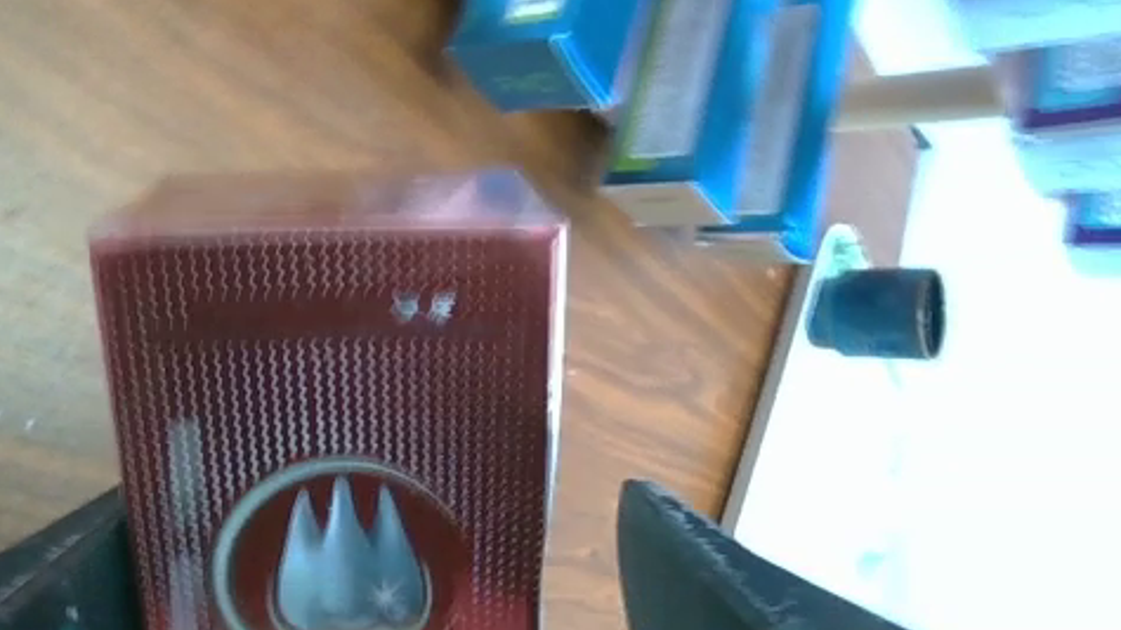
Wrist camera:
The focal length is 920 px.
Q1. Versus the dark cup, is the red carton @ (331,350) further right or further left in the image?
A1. left

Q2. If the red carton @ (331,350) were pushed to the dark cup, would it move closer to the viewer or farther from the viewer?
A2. farther

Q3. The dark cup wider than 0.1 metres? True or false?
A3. false

